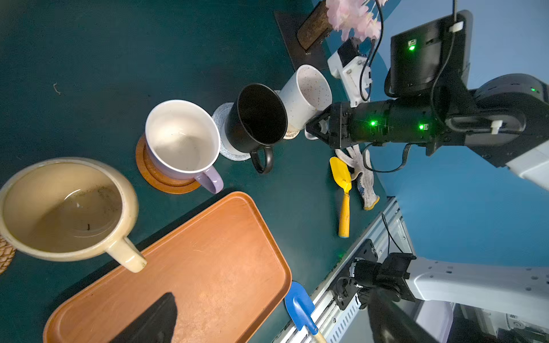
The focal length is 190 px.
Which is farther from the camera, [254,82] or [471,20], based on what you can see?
[254,82]

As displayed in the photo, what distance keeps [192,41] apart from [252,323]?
48.9 cm

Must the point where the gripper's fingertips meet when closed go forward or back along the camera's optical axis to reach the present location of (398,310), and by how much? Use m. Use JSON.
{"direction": "back", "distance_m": 0.021}

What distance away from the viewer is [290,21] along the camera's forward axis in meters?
0.481

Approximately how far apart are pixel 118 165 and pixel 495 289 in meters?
0.583

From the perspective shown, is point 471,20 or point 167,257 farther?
point 167,257

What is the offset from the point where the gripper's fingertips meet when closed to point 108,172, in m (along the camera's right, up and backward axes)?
(-0.165, 0.056, -0.098)

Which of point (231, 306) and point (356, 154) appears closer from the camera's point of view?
point (231, 306)

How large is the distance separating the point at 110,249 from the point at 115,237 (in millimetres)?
19

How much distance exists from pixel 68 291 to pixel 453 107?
0.496 metres

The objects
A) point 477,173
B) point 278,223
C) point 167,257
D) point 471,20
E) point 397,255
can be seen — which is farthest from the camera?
point 477,173

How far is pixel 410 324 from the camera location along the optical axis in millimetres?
68

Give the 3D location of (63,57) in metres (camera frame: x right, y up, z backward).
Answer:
(-0.275, 0.149, -0.253)

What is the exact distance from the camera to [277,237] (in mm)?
398

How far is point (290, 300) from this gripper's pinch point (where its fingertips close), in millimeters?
343

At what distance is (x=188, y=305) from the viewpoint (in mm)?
298

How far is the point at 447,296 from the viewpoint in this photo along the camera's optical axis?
340 mm

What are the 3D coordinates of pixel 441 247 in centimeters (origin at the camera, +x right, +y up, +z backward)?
(54.0, -20.5, -60.9)

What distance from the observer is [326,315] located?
0.432 meters

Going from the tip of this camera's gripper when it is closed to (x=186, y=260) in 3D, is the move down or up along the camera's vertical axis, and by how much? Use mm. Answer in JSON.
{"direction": "down", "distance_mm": 71}

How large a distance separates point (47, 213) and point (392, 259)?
23.11 inches

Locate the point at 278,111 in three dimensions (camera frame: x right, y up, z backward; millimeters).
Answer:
(11, 107, -327)

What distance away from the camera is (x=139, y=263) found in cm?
21.1

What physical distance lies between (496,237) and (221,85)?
2.531 feet

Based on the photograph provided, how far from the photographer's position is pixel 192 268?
307 mm

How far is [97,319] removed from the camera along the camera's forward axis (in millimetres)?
243

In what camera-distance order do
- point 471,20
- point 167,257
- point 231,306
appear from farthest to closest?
point 231,306
point 167,257
point 471,20
